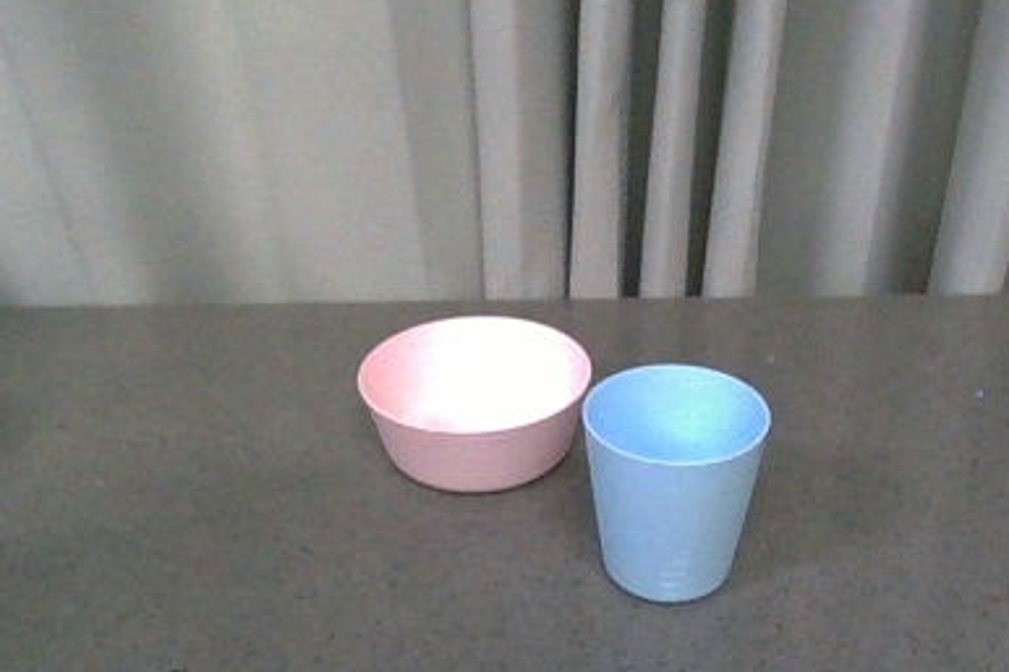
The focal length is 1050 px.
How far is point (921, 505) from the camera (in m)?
0.504
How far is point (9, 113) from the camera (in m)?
0.647
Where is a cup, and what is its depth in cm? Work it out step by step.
Position in the image: (675, 435)
Edge pixels: (631, 592), (689, 367)
Span in the image = √((689 - 631)² + (592 - 367)²) = 232 px
Physical span ≈ 10.1 cm
Distance from the camera = focal length · physical span / span in the image = 1050 · 10.1 / 232 = 45.7 cm
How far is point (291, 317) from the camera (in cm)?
68.3
